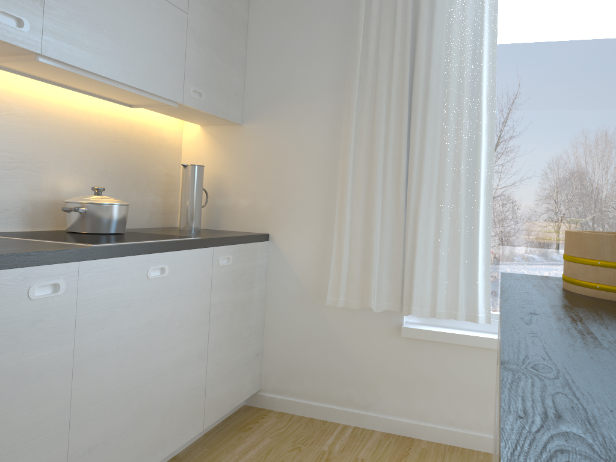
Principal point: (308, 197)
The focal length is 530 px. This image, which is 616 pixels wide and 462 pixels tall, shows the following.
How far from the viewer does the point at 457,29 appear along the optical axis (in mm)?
2544

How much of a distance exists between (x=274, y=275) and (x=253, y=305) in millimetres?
213

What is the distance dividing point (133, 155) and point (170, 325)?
1.03 meters

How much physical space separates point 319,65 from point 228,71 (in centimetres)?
49

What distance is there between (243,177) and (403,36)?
1138 mm

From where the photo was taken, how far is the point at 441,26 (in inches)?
101

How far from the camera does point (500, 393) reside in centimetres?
53

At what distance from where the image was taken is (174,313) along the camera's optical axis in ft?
6.90

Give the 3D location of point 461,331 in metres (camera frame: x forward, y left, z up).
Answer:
(2.57, -0.74, -0.65)

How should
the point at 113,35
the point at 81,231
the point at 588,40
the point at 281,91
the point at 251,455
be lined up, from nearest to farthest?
the point at 113,35
the point at 81,231
the point at 251,455
the point at 588,40
the point at 281,91

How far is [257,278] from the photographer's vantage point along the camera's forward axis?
9.24 ft

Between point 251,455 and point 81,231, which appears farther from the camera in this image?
point 251,455

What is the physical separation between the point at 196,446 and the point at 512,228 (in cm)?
180

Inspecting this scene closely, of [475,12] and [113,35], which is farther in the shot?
[475,12]

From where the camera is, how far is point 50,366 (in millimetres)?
1527

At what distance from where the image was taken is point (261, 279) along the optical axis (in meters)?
2.87

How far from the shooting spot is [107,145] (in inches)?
100

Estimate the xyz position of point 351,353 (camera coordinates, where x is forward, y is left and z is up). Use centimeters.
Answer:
(275, -22, -81)

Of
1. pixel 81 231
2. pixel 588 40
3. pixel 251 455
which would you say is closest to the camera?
pixel 81 231

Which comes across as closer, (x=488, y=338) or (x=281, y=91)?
(x=488, y=338)

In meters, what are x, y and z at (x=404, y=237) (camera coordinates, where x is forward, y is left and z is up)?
(2.60, -0.47, -0.19)

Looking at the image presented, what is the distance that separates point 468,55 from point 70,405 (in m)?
2.18

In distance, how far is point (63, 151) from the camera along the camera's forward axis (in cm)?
229
